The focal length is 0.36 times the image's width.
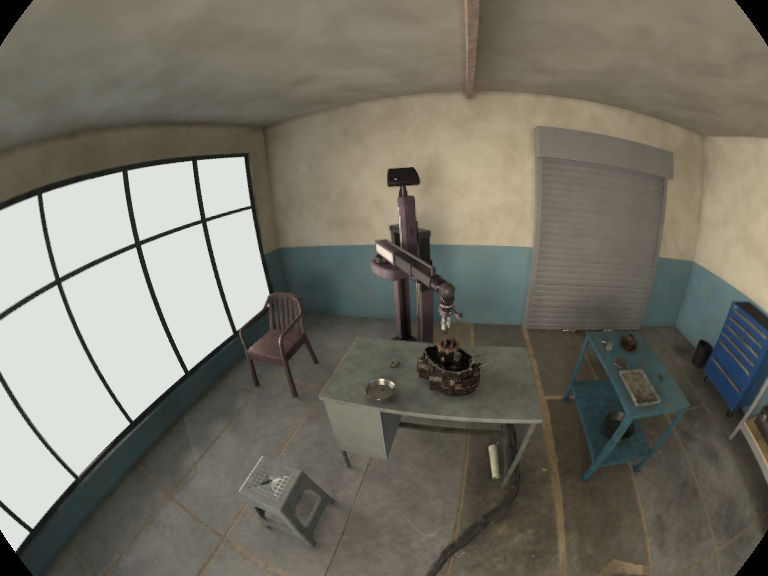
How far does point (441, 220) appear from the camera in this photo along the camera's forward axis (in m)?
2.892

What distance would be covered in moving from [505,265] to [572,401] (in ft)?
5.374

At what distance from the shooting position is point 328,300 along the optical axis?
12.289 feet

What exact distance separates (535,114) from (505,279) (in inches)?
74.31

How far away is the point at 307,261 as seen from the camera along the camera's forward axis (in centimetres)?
358.5

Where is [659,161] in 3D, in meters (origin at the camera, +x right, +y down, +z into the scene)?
(2.985, -1.370, 1.638)

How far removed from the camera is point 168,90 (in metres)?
1.087

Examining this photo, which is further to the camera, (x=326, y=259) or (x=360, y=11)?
(x=326, y=259)

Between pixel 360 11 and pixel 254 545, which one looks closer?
pixel 360 11

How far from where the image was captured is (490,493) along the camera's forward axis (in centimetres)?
131.5

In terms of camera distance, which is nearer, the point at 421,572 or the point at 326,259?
the point at 421,572

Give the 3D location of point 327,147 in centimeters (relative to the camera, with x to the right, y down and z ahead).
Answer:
(-66.4, -165.2, 288.1)

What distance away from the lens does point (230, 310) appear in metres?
2.868

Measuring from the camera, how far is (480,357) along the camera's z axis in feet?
4.925

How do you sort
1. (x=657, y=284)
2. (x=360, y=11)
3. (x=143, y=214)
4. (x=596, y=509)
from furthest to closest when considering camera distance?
1. (x=657, y=284)
2. (x=143, y=214)
3. (x=596, y=509)
4. (x=360, y=11)

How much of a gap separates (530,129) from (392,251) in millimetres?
2069

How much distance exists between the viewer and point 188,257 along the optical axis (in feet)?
7.402

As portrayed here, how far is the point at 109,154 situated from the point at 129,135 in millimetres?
257

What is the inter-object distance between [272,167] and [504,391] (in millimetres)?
3540

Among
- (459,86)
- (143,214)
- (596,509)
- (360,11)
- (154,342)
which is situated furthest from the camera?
(459,86)

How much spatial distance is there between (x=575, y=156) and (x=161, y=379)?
14.945ft

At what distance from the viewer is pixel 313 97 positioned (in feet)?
7.131

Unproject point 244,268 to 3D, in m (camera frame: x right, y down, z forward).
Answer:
(-1.726, -0.241, 3.081)
